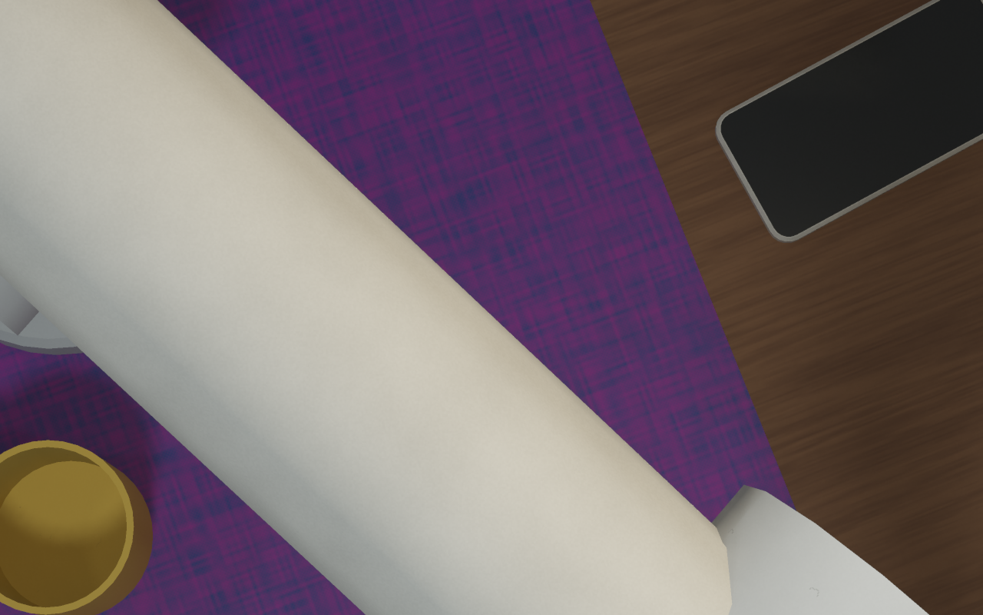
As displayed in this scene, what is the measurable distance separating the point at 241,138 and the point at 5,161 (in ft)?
0.193

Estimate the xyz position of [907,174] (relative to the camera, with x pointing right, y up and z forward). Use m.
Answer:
(0.193, 0.062, 1.484)

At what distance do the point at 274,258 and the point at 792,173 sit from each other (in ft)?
2.357

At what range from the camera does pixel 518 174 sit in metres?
1.490

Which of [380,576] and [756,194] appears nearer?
[380,576]

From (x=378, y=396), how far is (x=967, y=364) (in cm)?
73.0

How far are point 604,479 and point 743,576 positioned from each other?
0.044m

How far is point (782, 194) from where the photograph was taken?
1482 mm

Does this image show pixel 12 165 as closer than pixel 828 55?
Yes

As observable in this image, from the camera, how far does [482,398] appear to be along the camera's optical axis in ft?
2.638

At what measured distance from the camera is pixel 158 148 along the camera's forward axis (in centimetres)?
79.0

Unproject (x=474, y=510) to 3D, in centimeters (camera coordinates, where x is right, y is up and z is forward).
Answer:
(-0.4, -5.1, 79.8)

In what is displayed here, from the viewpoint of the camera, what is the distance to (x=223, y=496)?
4.826 ft

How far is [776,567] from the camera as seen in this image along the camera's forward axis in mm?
812

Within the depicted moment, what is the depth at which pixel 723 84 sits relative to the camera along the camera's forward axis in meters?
1.496

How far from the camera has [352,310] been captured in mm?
797

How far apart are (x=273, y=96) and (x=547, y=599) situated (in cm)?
72.4

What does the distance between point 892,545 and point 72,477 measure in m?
0.378

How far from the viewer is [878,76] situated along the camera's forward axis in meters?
1.489

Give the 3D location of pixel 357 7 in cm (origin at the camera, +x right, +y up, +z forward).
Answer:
(-6.3, 14.1, 149.9)

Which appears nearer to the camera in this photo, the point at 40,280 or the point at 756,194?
the point at 40,280
